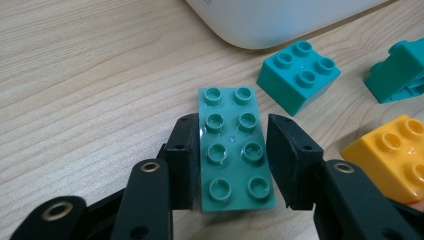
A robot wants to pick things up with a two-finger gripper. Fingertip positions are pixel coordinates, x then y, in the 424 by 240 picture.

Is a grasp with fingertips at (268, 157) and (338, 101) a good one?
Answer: No

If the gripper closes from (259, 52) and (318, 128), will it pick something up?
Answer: Yes

